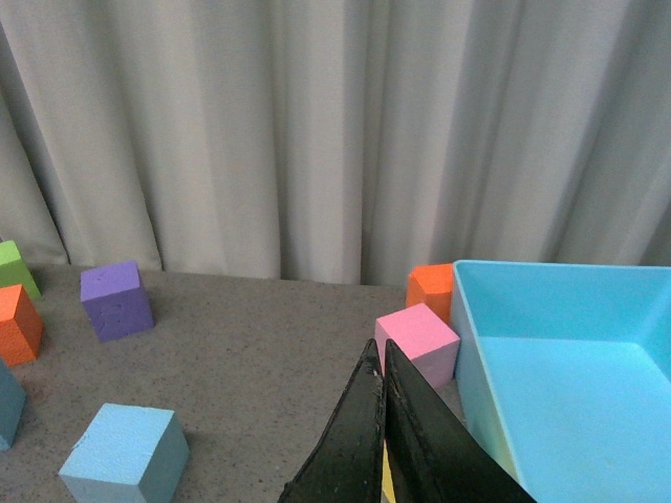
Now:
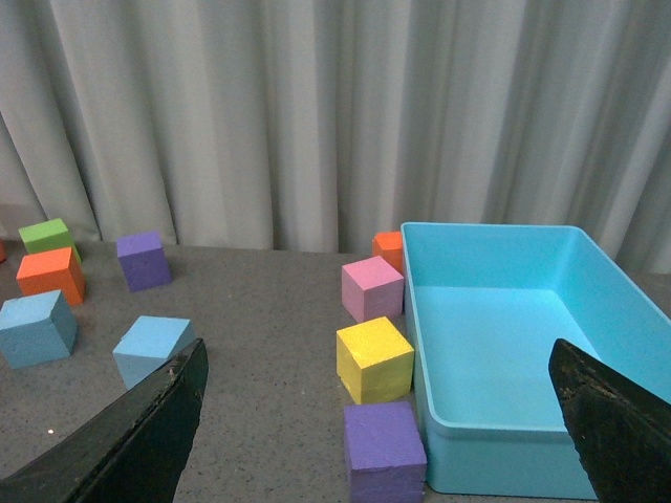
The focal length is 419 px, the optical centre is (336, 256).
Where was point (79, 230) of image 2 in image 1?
[39, 251]
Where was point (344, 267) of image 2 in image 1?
[379, 320]
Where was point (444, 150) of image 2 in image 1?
[496, 160]
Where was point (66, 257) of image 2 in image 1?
[12, 301]
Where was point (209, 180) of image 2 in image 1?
[201, 195]
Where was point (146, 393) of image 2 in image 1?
on the gripper
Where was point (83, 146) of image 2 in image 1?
[40, 149]
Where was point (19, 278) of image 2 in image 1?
out of view
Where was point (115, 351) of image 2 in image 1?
[63, 471]
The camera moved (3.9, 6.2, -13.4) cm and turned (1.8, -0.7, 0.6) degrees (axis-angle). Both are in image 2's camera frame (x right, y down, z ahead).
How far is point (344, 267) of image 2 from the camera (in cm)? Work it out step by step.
In image 1: (379, 320)
Lens distortion: small
With the camera's turn undone = (379, 320) rotated by (-1.8, 0.7, -0.6) degrees = (385, 333)
Parallax in y = 333 - 267 = 66 px
Pixels from centre = 333 - 256 = 77 px
Depth = (focal length * move down - pixels from centre * move ahead) / parallax = (419 * 6.2 - 77 * (-13.4)) / 66 = (2597.8 - (-1031.8)) / 66 = 3629.6 / 66 = 55.0 cm
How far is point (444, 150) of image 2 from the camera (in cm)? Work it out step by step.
In image 1: (496, 160)
Lens distortion: small
With the camera's turn undone = (496, 160) rotated by (-1.8, 0.7, -0.6) degrees = (500, 172)
Parallax in x = 500 - 444 = 56 px
Pixels from centre = 500 - 336 = 164 px
Depth = (focal length * move right - pixels from centre * move ahead) / parallax = (419 * 3.9 - 164 * (-13.4)) / 56 = (1634.1 - (-2197.6)) / 56 = 3831.7 / 56 = 68.4 cm
